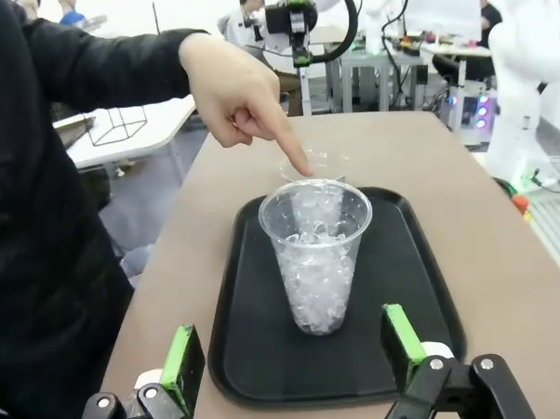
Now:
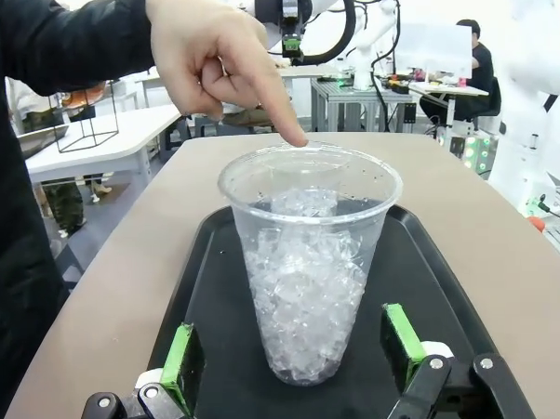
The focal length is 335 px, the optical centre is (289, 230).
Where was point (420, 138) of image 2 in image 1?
[424, 118]
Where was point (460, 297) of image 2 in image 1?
[435, 271]
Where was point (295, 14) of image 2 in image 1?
[302, 29]
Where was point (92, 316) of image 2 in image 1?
[162, 295]
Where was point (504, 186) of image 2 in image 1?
[499, 162]
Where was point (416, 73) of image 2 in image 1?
[426, 35]
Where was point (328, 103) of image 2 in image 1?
[342, 67]
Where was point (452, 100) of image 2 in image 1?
[463, 61]
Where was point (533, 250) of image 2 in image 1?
[509, 229]
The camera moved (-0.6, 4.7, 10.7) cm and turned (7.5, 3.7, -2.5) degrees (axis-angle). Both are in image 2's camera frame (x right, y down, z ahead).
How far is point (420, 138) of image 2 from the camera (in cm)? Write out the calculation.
Same point in image 1: (424, 118)
Lens distortion: too large to triangulate
Estimated depth ≈ 75.0 cm
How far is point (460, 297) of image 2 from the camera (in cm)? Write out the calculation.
Same point in image 1: (435, 271)
Lens distortion: too large to triangulate
Estimated depth ≈ 28.0 cm
